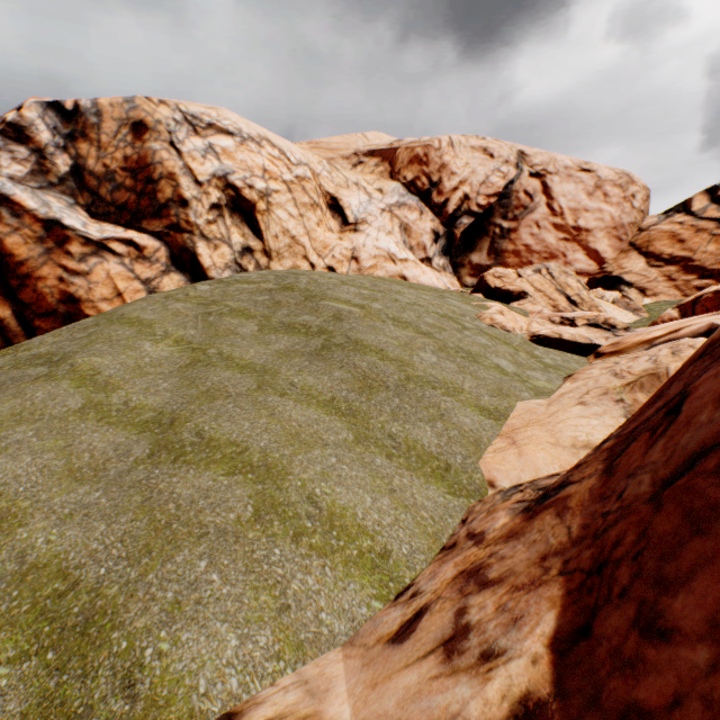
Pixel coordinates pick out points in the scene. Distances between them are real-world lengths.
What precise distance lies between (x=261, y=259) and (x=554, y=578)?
22991 millimetres

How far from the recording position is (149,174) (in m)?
19.8

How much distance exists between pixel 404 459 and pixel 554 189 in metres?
38.9

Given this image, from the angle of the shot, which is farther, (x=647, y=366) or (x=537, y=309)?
(x=537, y=309)

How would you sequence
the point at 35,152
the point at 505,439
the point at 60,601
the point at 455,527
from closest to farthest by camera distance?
1. the point at 60,601
2. the point at 455,527
3. the point at 505,439
4. the point at 35,152

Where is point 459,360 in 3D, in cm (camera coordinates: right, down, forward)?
(347, 2, 1255)

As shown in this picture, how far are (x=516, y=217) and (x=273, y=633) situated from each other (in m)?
40.3

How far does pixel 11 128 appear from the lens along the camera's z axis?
19000 millimetres

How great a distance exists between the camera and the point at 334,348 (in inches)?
476

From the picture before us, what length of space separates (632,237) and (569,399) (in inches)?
1452

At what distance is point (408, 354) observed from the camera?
12188 mm

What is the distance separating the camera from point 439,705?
2.36 meters

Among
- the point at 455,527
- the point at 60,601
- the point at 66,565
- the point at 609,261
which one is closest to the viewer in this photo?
the point at 60,601

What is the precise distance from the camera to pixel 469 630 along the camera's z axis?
297 cm

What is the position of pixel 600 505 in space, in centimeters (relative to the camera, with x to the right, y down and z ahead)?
(225, 136, 337)

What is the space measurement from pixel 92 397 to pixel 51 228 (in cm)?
1368

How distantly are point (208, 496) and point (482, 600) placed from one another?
4539 mm

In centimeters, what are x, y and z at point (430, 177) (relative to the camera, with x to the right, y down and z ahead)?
(653, -1698, 3344)

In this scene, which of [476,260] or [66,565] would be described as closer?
[66,565]

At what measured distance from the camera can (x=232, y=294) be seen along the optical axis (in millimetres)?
17594

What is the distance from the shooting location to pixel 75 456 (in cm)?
738

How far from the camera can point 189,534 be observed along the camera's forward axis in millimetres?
5266

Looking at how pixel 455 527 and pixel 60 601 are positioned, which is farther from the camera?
pixel 455 527
